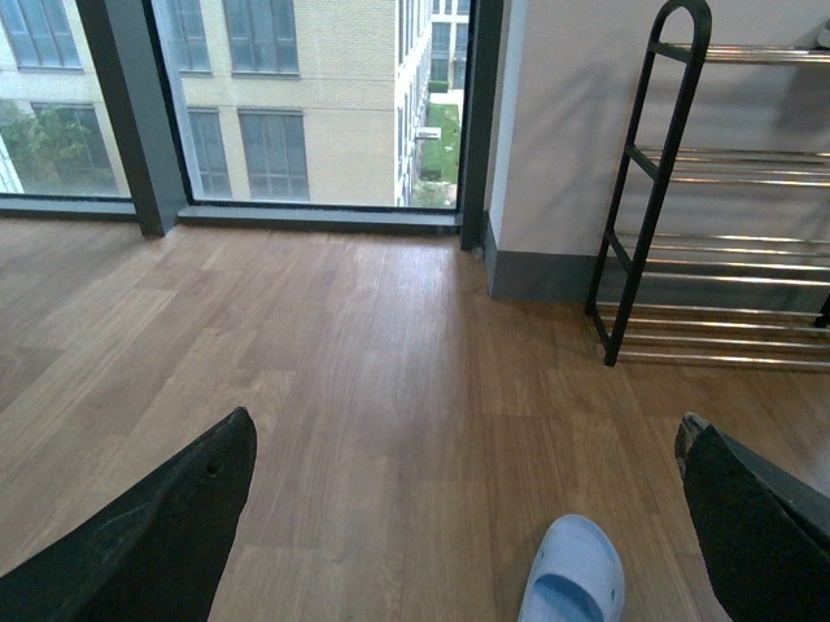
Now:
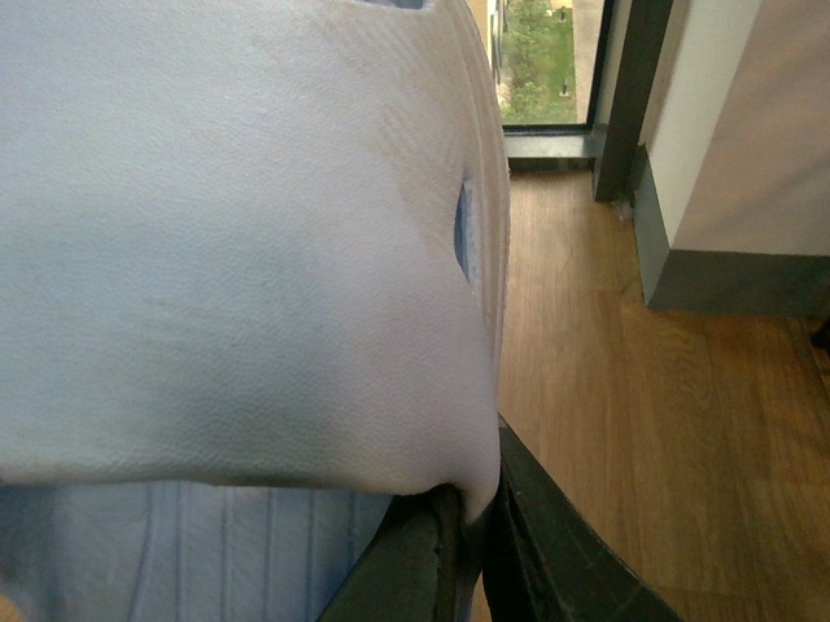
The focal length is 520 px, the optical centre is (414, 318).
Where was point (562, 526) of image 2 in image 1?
on the gripper
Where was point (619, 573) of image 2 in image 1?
on the gripper
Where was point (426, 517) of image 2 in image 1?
on the gripper
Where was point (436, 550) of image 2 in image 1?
on the gripper
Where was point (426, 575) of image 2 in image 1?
on the gripper
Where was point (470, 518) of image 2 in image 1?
on the gripper
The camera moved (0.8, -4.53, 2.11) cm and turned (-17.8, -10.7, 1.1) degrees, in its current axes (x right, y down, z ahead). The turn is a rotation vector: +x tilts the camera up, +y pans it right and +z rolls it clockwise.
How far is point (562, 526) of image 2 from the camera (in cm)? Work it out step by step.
Same point in image 1: it moves with the camera, so can't triangulate
Depth ≈ 7.0 cm
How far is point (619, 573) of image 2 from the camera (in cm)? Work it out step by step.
Same point in image 1: it moves with the camera, so can't triangulate
Depth ≈ 6.3 cm
